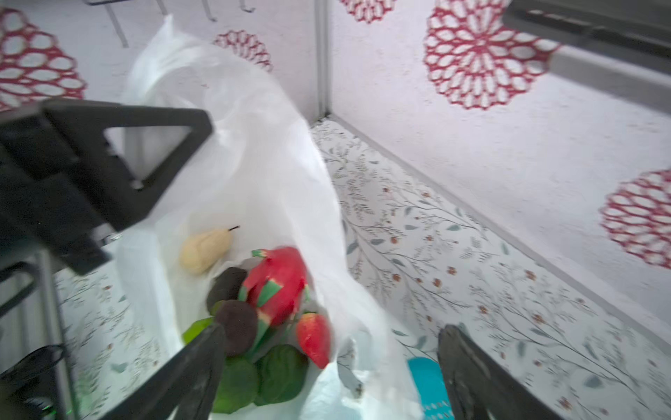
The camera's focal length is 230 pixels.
The dark brown fruit at (236, 315) — depth?
Answer:
28.4 cm
The strawberry at (313, 333) — depth?
Answer:
30.8 cm
Can I get the width of the strawberry at (313, 333)?
Answer:
4.3 cm
